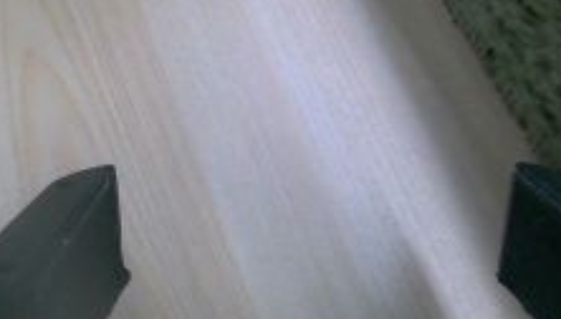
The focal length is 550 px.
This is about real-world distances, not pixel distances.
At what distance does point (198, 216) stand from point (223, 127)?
2.7 centimetres

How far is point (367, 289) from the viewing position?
5.64 inches

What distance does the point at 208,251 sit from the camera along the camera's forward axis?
148mm

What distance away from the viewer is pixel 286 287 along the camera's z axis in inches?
5.67

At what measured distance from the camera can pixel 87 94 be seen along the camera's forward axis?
0.17 metres

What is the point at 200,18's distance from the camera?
0.17 metres

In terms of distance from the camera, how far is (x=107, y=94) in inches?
6.47

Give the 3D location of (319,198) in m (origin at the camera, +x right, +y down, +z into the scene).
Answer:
(0.011, 0.011, 0.151)

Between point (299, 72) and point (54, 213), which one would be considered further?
point (299, 72)

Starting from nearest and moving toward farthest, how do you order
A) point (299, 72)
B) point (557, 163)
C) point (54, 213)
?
point (54, 213) → point (557, 163) → point (299, 72)

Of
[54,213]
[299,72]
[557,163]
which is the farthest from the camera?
[299,72]

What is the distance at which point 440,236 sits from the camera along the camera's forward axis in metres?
0.15

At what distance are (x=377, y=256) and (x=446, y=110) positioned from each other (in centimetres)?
4.7

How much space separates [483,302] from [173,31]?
0.387 feet

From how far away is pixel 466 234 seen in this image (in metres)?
0.15

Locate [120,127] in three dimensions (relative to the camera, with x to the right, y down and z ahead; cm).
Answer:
(-4.7, -0.9, 16.1)

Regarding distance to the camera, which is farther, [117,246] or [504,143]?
[504,143]

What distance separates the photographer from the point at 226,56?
0.547 ft

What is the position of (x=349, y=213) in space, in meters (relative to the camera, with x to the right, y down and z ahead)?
(0.019, 0.015, 0.150)

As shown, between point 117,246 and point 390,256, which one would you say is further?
point 390,256

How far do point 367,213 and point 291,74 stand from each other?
0.05 m

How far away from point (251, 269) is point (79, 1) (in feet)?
0.34

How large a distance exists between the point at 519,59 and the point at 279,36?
0.222ft
